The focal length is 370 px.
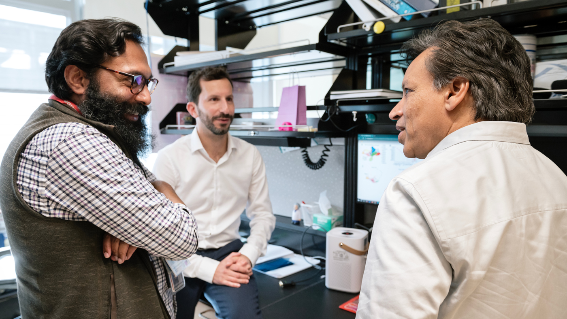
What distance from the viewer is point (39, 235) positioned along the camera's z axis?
32.3 inches

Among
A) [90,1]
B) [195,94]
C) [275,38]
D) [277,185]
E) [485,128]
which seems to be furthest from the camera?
[275,38]

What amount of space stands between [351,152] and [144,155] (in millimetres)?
906

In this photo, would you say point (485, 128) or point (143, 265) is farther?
point (143, 265)

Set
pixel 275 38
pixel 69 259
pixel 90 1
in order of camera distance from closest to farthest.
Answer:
1. pixel 69 259
2. pixel 90 1
3. pixel 275 38

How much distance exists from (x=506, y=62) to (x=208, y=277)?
1248 mm

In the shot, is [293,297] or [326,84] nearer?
[293,297]

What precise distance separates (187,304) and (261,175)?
67cm

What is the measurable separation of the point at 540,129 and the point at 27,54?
8.84 feet

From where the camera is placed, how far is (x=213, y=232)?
5.44 ft

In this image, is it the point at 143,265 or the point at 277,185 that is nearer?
the point at 143,265

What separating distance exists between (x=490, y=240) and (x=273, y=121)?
1377 millimetres

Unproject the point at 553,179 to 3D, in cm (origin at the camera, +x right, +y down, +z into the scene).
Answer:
(52, 4, 71)

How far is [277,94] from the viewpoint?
2275mm

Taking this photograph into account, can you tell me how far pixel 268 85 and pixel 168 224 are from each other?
1581mm

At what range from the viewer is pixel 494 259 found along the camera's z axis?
0.63 metres

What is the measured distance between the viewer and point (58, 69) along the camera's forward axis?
0.98 m

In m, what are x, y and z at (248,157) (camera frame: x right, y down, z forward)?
(-0.17, -0.01, 1.82)

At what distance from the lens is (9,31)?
86.0 inches

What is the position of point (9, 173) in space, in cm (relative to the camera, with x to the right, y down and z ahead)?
(-62, 3, 83)

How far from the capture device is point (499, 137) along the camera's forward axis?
0.68m

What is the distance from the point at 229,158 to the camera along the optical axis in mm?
1771

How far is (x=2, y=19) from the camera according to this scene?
2.16 m
